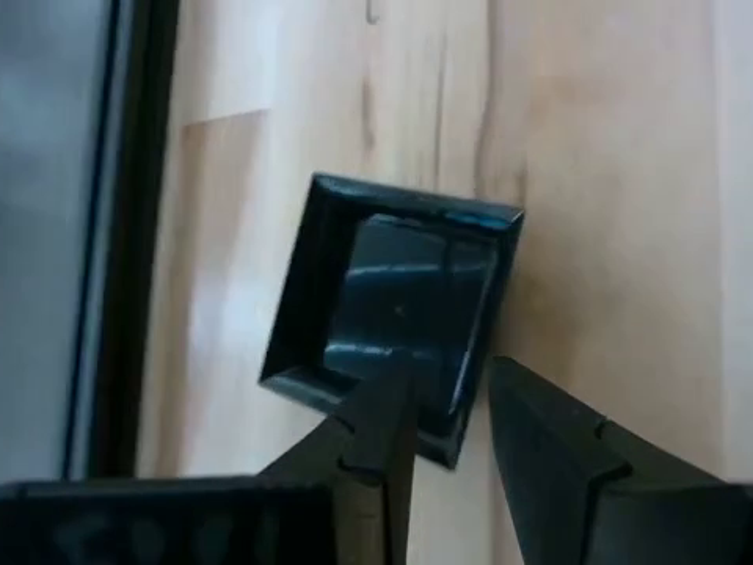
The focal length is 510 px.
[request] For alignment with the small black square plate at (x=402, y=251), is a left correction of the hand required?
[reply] Yep
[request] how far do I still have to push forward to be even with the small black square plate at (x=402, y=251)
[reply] About 3.5 cm
